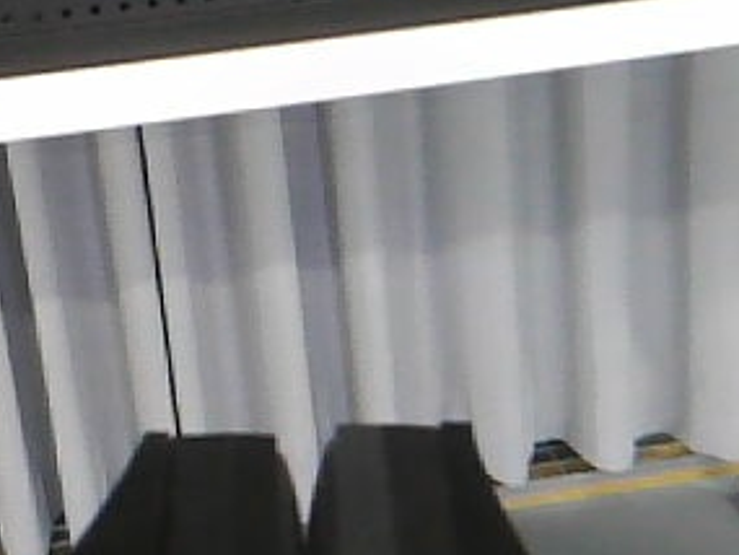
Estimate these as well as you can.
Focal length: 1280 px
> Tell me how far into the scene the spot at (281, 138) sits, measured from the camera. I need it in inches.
The depth is 56.4 inches.
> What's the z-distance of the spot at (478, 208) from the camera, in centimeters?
The spot at (478, 208) sits about 153.5 centimeters away.
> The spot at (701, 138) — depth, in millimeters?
About 1576 millimeters.
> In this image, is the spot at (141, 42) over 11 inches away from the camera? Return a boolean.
True
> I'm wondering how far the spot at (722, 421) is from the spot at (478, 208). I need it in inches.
Somewhere around 18.5 inches.
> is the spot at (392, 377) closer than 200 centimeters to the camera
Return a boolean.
True
